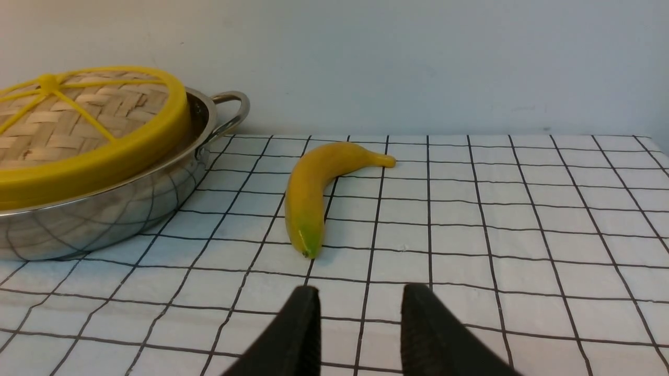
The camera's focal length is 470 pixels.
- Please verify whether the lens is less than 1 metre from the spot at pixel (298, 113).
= Yes.
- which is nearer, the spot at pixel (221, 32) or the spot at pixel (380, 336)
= spot at pixel (380, 336)
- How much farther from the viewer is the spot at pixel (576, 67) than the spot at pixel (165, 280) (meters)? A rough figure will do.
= 0.14
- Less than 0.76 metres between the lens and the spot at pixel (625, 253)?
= Yes.
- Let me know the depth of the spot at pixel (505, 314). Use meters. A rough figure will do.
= 0.34
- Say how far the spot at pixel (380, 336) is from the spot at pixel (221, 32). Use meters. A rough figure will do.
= 0.39
